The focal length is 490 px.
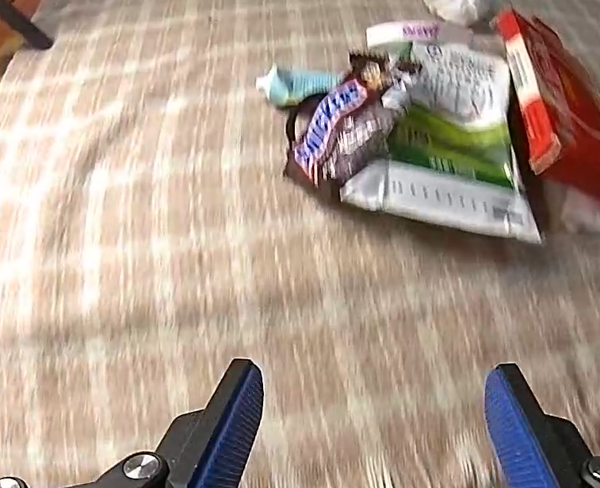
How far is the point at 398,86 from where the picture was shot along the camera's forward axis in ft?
0.743

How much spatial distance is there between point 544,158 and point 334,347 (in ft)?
0.429

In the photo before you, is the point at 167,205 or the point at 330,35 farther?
the point at 330,35

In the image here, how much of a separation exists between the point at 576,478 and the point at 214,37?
1.086ft

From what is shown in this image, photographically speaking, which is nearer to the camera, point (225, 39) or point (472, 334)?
point (472, 334)

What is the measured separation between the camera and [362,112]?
22.5cm

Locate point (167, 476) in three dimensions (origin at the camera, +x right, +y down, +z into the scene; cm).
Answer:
(-2.4, 4.0, 7.6)

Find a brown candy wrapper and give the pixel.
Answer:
(341, 127)

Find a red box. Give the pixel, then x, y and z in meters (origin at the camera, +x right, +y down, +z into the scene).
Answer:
[574, 105], at (0.149, -0.078, 0.232)

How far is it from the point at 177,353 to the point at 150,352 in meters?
0.013

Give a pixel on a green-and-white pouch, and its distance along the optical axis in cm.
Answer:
[449,167], 22.1 cm

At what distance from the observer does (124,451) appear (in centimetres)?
19.1

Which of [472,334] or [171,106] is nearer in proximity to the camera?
[472,334]

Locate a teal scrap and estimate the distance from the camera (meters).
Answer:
(292, 85), 0.278 meters

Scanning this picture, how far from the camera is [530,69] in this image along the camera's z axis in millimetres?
232

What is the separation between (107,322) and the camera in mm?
218

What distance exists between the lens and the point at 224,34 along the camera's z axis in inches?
12.62

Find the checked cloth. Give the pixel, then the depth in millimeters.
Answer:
[147,239], 239 millimeters

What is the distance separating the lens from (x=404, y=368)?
209 millimetres

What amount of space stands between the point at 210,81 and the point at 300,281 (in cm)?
14.9

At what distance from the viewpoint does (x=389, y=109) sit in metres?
0.219

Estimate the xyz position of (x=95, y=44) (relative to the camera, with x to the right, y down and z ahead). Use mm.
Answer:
(-156, -146, 321)
